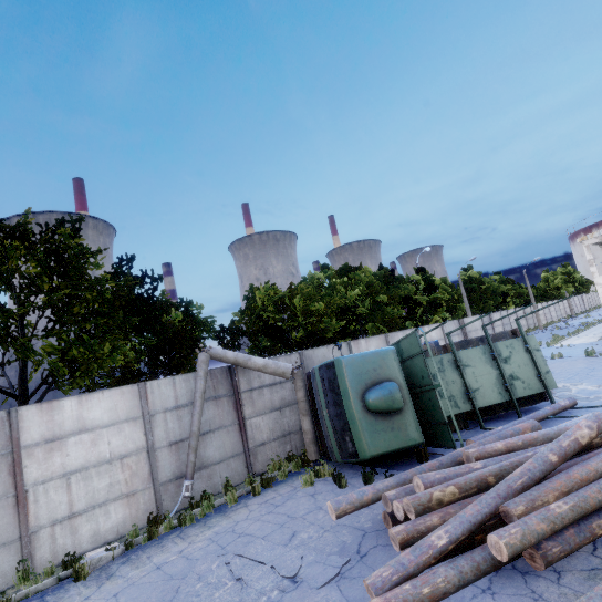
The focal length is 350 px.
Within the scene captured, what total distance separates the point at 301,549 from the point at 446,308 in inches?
915

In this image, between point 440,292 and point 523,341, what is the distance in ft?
43.3

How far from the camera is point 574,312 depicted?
234 feet

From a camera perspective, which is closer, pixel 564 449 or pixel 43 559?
pixel 564 449

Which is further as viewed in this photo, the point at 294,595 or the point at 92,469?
the point at 92,469

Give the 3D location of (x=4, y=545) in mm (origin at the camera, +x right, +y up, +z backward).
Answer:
(-6453, -5335, -7453)

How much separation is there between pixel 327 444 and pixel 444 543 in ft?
19.6

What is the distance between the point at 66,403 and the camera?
8833mm

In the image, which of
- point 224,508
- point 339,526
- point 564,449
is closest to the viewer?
point 564,449

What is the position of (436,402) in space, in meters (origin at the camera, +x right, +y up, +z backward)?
(3.73, -2.84, -9.86)

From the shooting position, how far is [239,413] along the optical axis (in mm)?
11602

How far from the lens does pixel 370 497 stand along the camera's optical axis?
22.0 ft

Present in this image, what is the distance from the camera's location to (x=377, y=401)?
9.48 metres

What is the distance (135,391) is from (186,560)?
458 centimetres

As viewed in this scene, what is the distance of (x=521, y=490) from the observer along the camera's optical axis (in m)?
5.86

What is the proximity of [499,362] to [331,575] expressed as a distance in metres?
9.86

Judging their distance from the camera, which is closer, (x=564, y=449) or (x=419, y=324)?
(x=564, y=449)

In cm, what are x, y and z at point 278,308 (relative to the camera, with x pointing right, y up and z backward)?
(-115, -42, -1750)

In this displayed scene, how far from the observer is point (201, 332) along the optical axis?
56.7ft

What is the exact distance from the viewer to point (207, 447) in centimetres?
1071

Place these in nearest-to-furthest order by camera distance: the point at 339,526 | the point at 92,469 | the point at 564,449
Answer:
the point at 564,449 < the point at 339,526 < the point at 92,469

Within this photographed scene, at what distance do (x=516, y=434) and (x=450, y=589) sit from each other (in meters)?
4.51

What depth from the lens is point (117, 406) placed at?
953 centimetres
